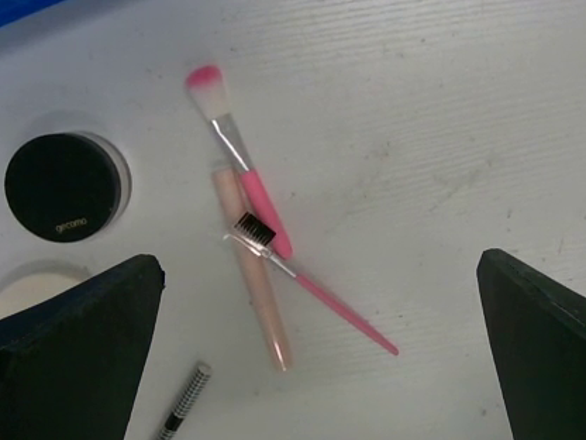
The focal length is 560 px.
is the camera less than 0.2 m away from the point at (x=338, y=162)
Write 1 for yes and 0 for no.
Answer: 0
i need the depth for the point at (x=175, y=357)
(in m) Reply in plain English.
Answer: Close to 0.362 m.
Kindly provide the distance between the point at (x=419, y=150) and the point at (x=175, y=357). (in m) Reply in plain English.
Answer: Looks like 0.199 m.
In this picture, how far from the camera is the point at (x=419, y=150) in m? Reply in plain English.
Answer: Around 0.327 m.
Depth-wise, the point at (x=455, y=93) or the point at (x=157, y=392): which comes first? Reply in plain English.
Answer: The point at (x=455, y=93) is closer.
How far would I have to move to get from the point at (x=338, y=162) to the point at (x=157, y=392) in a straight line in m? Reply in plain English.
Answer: About 0.187 m.
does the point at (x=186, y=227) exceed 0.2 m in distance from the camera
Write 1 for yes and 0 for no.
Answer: 1
